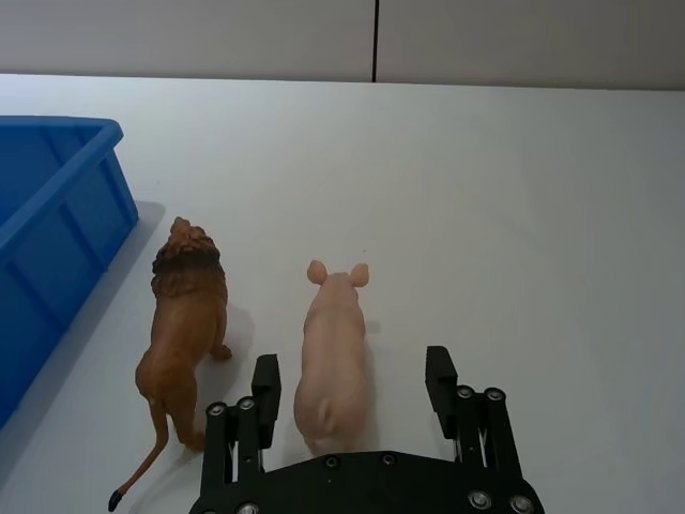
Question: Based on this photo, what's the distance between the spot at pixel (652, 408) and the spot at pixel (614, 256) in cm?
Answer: 11.4 centimeters or so.

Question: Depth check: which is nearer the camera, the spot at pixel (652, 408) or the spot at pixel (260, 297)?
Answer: I'd say the spot at pixel (652, 408).

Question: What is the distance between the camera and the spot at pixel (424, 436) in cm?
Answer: Its depth is about 20.1 centimeters.

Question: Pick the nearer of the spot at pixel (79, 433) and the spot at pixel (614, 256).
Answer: It looks like the spot at pixel (79, 433) is nearer.

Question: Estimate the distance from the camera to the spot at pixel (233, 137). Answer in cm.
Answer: Its depth is about 40.1 centimeters.

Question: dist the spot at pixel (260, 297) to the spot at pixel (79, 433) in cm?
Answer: Approximately 11.6 centimeters.

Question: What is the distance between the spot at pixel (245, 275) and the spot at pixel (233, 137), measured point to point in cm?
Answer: That's roughly 18.0 centimeters.

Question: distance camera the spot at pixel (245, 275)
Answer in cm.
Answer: It's 27.9 centimeters away.

